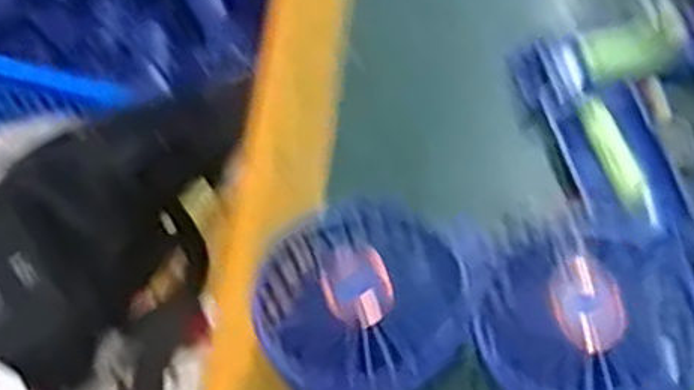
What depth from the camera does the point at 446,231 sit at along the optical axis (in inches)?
16.45

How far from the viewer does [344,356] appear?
15.58 inches

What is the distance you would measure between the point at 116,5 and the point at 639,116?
0.941 meters

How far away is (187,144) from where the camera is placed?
740mm

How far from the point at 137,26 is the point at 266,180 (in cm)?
84.6

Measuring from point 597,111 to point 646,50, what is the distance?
3.9 centimetres

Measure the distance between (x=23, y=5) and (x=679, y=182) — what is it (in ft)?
3.514

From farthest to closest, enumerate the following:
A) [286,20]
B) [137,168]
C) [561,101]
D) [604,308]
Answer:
1. [137,168]
2. [286,20]
3. [561,101]
4. [604,308]

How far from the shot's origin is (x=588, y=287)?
0.394 meters

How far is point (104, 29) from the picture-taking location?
128.9 cm

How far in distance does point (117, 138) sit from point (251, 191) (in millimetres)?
262

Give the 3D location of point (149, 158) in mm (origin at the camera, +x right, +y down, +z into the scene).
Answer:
(-140, -26, 732)

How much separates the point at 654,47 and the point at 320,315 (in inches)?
8.22

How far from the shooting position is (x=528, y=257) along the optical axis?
1.357ft

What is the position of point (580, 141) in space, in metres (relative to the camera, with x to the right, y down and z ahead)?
(0.111, -0.025, 0.484)

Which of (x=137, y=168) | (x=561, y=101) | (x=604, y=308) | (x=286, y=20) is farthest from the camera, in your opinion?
(x=137, y=168)

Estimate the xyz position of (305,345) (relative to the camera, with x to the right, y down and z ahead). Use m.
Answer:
(-0.016, 0.060, 0.405)

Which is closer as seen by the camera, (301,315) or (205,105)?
(301,315)

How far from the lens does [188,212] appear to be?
0.752m

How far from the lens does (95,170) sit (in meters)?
0.723

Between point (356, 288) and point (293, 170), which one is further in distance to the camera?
point (293, 170)

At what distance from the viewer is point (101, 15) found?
1.293 m
